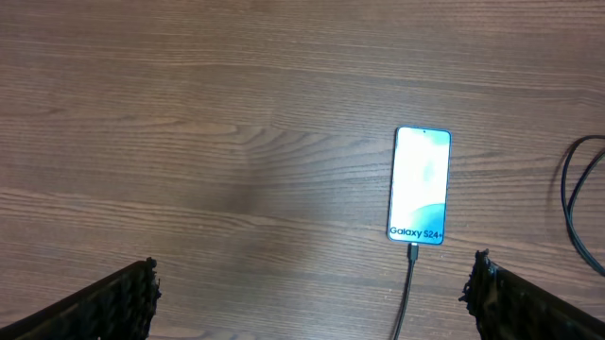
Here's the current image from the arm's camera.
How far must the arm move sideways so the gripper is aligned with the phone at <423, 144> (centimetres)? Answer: Roughly 16.4 centimetres right.
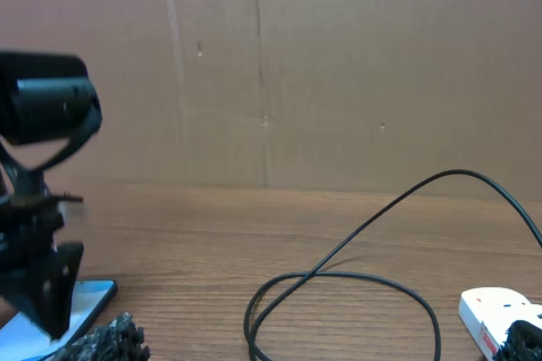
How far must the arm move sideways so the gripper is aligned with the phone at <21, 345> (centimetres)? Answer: Roughly 26.6 centimetres left.
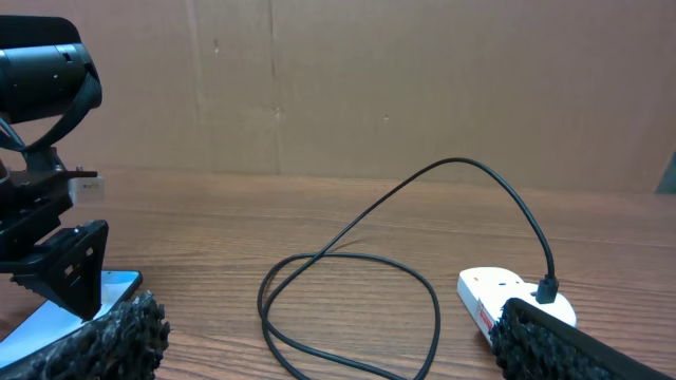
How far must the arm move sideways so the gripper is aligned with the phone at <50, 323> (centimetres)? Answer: Roughly 26.3 centimetres left.
